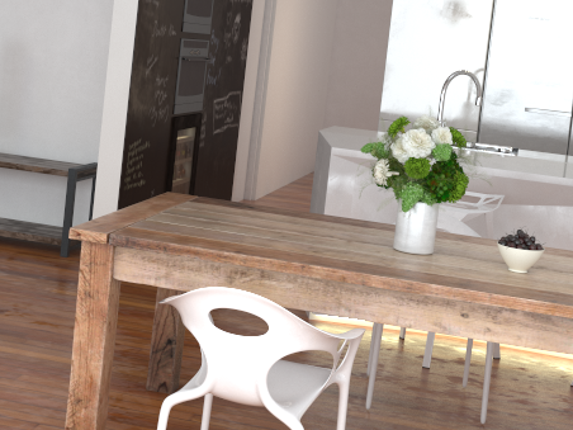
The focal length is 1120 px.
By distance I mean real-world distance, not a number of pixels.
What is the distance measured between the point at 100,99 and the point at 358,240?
3264 millimetres

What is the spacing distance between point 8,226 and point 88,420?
3.32 metres

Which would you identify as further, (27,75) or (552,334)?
(27,75)

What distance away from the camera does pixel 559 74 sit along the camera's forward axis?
7.00m

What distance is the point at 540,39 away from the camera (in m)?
6.99

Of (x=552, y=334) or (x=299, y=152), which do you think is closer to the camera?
(x=552, y=334)

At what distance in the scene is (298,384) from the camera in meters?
3.28

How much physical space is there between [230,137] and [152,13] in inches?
84.8

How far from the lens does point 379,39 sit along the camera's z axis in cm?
1176

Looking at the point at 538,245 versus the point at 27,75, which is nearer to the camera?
the point at 538,245

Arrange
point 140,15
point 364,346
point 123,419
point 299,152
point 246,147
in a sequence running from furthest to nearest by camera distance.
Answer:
point 299,152 → point 246,147 → point 140,15 → point 364,346 → point 123,419

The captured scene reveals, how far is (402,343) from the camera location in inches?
212

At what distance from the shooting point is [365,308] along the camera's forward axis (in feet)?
10.8

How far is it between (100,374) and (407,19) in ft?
14.0

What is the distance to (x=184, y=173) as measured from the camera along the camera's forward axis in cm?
720

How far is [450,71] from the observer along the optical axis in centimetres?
712

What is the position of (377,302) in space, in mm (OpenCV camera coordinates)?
(260, 249, 3275)

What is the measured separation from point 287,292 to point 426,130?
727mm

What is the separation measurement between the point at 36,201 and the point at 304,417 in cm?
315

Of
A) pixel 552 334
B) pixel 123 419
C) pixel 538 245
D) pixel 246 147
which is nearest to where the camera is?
pixel 552 334

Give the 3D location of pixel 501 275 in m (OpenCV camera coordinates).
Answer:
(0.64, 0.18, 3.42)

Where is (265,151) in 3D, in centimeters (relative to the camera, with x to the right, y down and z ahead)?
(-18, -54, 947)

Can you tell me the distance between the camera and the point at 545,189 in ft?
17.2
